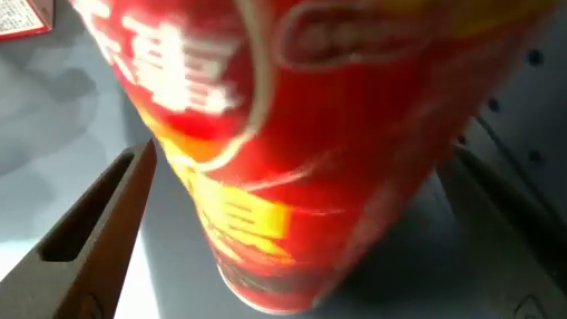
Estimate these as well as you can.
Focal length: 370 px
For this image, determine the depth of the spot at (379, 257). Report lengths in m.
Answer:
Somewhere near 0.191 m.
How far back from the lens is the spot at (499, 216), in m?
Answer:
I'd say 0.089 m.
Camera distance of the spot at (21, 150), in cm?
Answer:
Depth: 21.9 cm.
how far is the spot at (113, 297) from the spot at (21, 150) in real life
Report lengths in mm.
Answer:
I get 181 mm.
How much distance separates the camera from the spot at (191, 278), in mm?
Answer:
About 186 mm.
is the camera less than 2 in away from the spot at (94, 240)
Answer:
No.
